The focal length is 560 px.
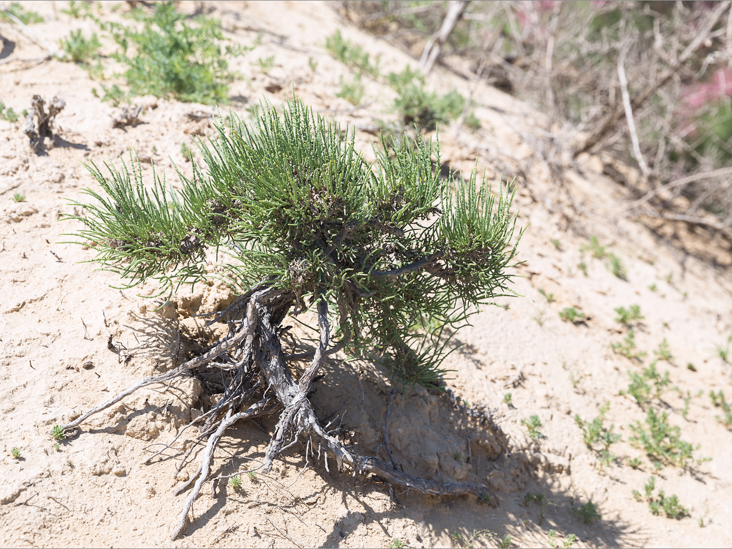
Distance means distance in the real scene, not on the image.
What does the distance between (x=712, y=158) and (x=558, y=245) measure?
4341 millimetres

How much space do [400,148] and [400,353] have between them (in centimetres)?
119

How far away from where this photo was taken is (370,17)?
8352mm

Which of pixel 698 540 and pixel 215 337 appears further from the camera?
pixel 698 540

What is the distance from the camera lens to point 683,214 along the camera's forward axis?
26.6 feet

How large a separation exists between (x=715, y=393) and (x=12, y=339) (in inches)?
228

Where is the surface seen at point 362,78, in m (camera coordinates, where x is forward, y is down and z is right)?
(6.91, -2.43, -0.04)

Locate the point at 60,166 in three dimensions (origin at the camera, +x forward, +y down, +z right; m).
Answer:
(3.95, -0.77, -2.17)

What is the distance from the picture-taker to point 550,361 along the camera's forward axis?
15.9 ft

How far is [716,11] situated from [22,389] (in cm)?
834

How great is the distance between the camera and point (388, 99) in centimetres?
643

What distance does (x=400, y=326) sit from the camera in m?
3.28

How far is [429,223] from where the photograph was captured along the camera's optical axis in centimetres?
534

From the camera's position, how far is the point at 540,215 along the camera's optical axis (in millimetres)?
6375

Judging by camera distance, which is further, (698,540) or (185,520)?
(698,540)

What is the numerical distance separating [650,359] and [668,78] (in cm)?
399

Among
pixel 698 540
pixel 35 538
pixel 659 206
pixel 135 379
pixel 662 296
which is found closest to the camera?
pixel 35 538

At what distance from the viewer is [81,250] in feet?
11.0

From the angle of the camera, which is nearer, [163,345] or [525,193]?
[163,345]

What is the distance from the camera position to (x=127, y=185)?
2733mm

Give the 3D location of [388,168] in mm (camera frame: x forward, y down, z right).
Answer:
(2635, -501, 105)

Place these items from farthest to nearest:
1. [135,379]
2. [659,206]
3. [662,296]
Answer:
1. [659,206]
2. [662,296]
3. [135,379]

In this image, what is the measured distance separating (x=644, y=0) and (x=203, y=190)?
9762 millimetres
